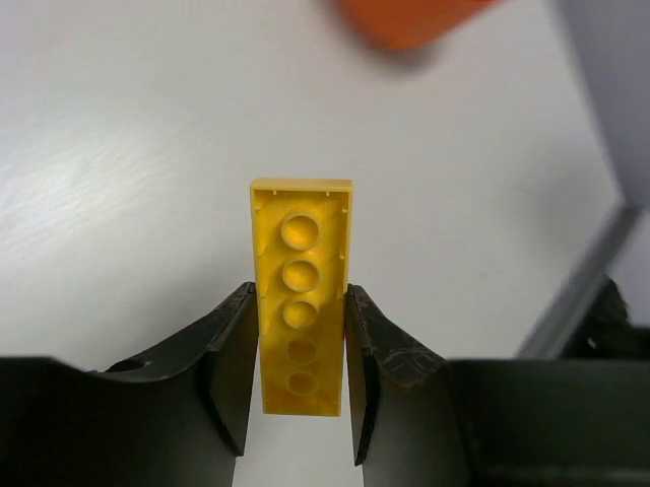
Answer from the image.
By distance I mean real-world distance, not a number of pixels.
the spot at pixel column 326, row 300 to the spot at pixel column 491, row 459 straight line: 0.107 m
the spot at pixel column 326, row 300 camera depth: 0.138 m
the spot at pixel column 159, row 263 depth value: 0.242 m
closest to lens, the spot at pixel column 491, row 459 or the spot at pixel column 427, row 329: the spot at pixel column 491, row 459
